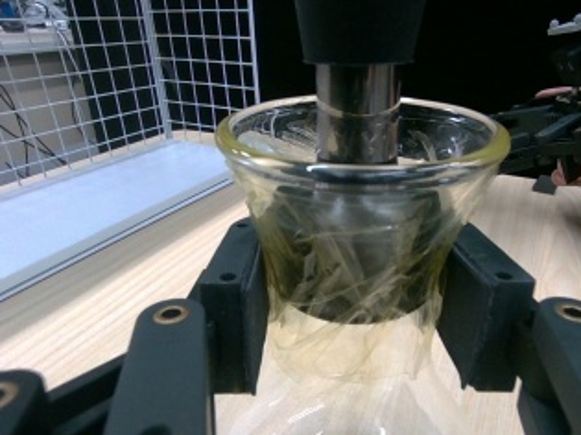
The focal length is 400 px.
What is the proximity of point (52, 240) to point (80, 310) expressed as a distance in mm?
93

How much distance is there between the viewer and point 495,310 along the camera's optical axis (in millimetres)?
69

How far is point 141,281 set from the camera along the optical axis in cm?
28.1

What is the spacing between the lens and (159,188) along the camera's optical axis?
1.341 ft

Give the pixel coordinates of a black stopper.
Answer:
[360, 26]

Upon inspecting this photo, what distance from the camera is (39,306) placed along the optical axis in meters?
0.261

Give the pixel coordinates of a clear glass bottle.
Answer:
(360, 235)

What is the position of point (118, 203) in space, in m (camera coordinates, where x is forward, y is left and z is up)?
(0.378, 0.157, 0.013)

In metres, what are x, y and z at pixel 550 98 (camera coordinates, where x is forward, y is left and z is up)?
(0.323, -0.220, 0.101)

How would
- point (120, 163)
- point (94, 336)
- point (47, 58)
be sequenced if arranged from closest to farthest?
1. point (94, 336)
2. point (120, 163)
3. point (47, 58)

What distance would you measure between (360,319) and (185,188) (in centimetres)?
36.1

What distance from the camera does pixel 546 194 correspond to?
15.16 inches

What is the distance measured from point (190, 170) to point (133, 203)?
93 millimetres

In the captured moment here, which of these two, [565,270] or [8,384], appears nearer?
[8,384]

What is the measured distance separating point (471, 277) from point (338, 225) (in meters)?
0.032

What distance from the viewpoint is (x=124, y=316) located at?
0.248 m

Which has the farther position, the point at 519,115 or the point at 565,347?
the point at 519,115

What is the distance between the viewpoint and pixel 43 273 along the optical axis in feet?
0.940

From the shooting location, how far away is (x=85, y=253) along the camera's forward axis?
310 millimetres
